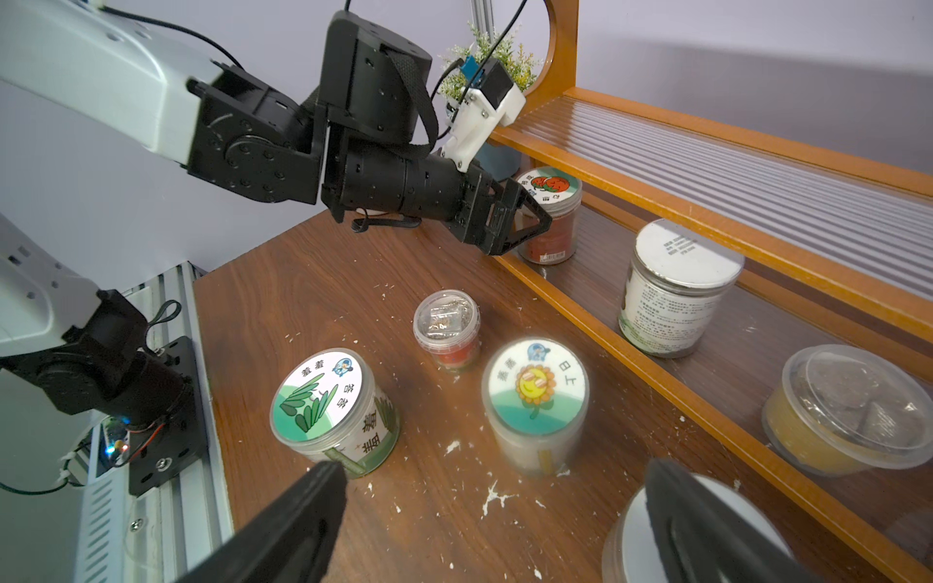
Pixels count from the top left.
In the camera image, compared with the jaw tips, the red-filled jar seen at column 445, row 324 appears higher.
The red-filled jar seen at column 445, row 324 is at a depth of 34.8cm.
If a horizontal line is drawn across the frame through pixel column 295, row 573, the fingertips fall above it.
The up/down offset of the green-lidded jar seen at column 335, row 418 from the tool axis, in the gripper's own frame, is 11.7cm down.
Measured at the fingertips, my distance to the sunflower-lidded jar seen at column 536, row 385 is 17.2cm.
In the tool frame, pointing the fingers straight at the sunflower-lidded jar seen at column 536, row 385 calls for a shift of 4.2cm right and 9.0cm down.
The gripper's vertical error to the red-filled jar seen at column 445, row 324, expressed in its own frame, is 9.5cm down.
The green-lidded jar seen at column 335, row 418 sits 21.5cm from the gripper's fingertips.
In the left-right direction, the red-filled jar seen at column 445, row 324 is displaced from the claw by 4.0cm left.
